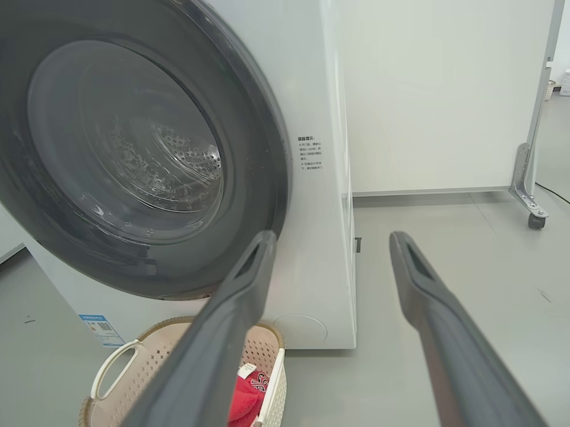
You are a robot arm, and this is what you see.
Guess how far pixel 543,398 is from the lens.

0.394 m

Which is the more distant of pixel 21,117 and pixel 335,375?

pixel 335,375

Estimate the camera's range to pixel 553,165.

1.114 m

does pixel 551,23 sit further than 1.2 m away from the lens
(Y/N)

N

